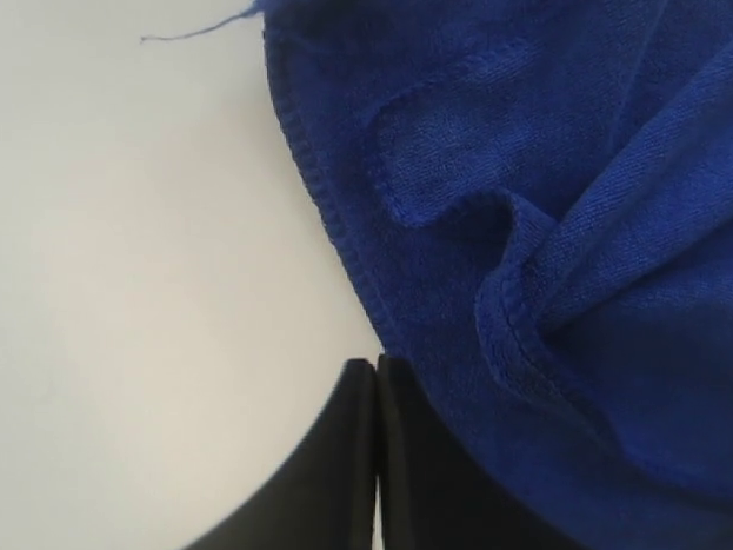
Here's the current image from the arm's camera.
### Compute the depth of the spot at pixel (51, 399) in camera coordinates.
19.2 cm

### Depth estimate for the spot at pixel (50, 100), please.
17.7 cm

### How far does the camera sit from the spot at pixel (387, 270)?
17.2 cm

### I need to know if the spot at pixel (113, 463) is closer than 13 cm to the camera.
No

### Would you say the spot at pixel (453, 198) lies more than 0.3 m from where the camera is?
No

